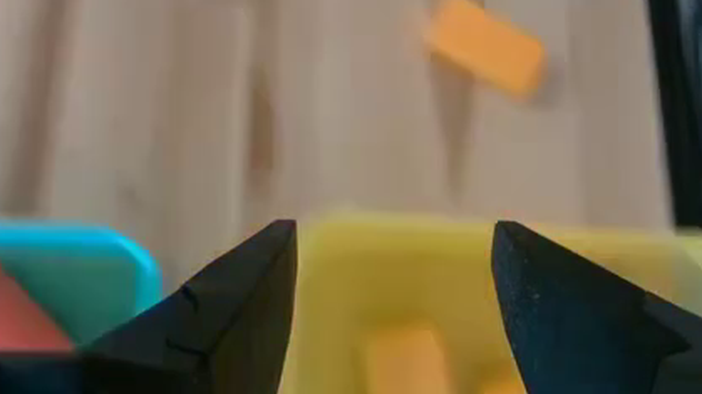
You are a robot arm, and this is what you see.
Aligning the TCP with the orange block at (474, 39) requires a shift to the right.
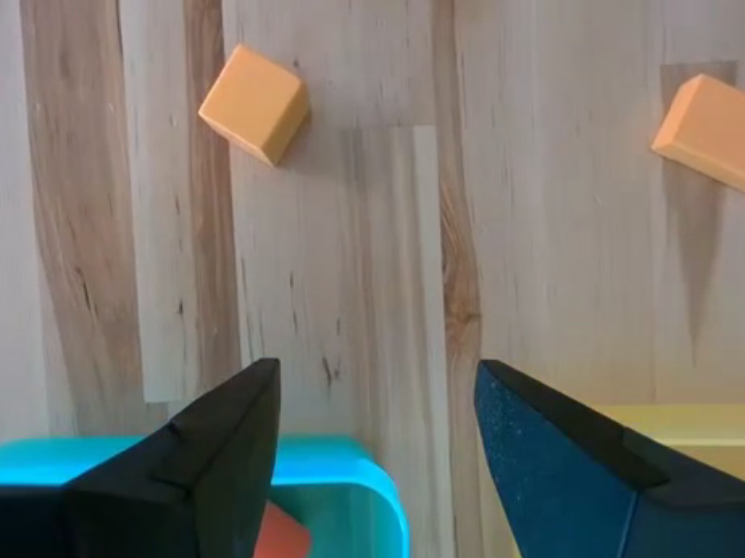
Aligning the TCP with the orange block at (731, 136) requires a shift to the right.
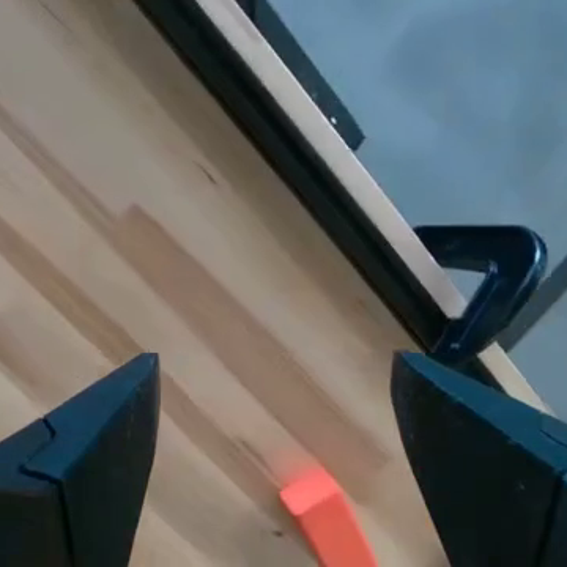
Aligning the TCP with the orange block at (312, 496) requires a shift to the right.
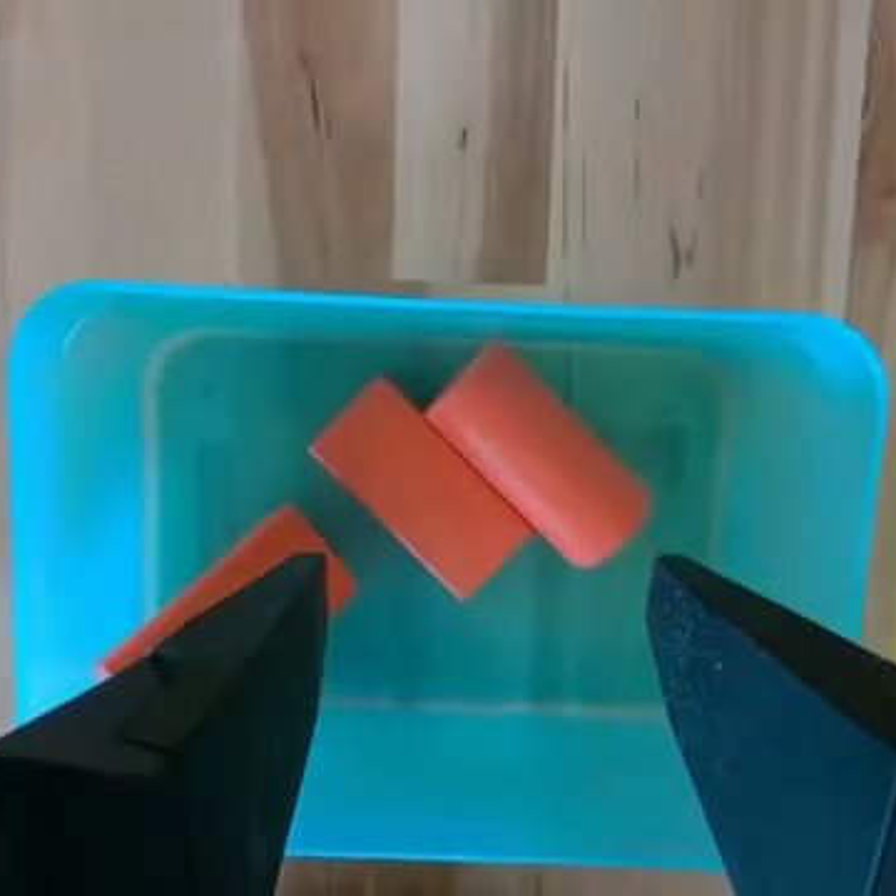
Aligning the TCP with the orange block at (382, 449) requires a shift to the left.
